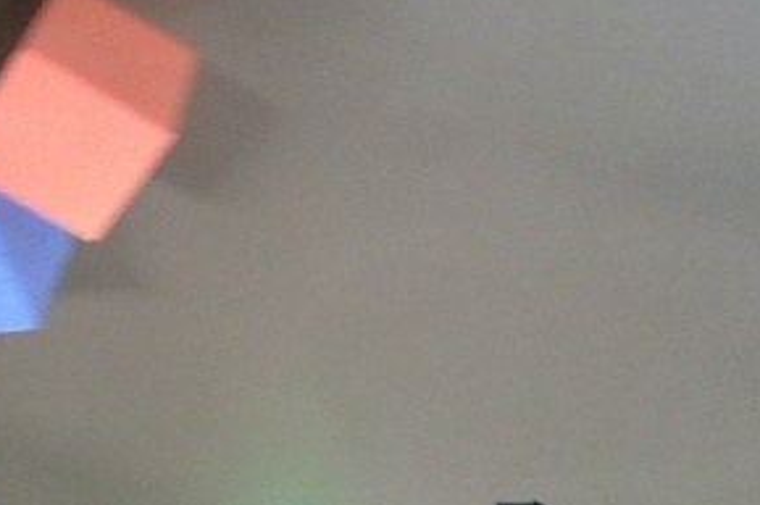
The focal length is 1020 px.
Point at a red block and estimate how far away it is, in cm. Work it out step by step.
Pixel: (77, 124)
Edges: (28, 205), (141, 19)
Apparent span = √((141 − 28)² + (205 − 19)²) = 218 px
Real span ≈ 8.3 cm
Distance = focal length × real span ÷ apparent span = 1020 × 8.3 ÷ 218 = 38.8 cm
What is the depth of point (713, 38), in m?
0.382
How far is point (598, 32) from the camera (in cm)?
38.6
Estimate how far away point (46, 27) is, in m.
0.360
